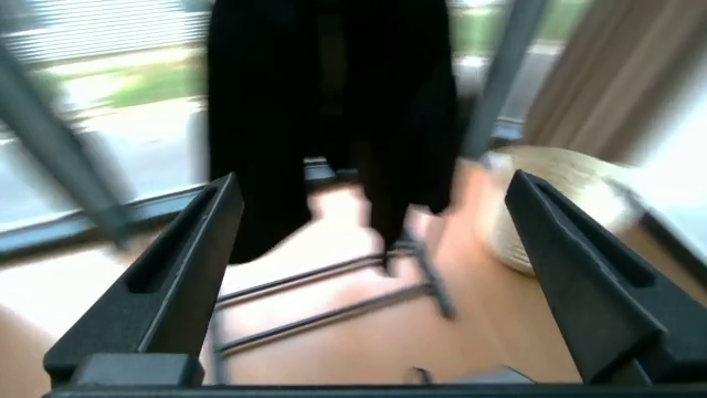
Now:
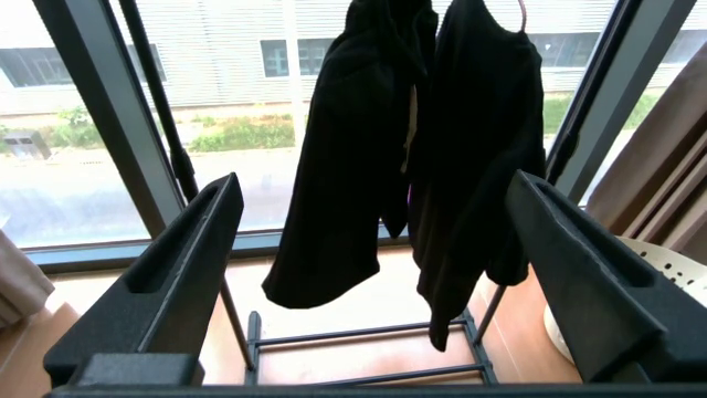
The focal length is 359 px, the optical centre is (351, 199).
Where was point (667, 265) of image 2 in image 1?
[586, 173]
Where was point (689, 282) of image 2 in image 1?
[603, 185]
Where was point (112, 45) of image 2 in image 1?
out of view
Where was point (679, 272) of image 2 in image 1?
[596, 177]
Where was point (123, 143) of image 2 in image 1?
[8, 109]
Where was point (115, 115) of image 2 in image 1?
out of view
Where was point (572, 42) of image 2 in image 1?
out of view
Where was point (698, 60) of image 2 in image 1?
out of view
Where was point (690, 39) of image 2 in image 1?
out of view
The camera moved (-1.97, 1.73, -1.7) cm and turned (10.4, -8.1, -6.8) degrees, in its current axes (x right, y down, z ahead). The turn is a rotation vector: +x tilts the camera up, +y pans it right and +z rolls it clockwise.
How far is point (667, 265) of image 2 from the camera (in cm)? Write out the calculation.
In image 1: (586, 173)
Lens distortion: small
Corrected for the turn = (586, 173) rotated by (-10.4, 8.1, 6.8) degrees = (667, 274)
Shift in y = 274 − 265 = 9 px, too small to triangulate
Estimated depth ≈ 107.6 cm
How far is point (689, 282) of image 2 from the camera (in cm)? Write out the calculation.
In image 1: (603, 185)
Lens distortion: small
Corrected for the turn = (603, 185) rotated by (-10.4, 8.1, 6.8) degrees = (689, 291)
Shift in y = 291 − 282 = 9 px, too small to triangulate
Estimated depth ≈ 101.9 cm
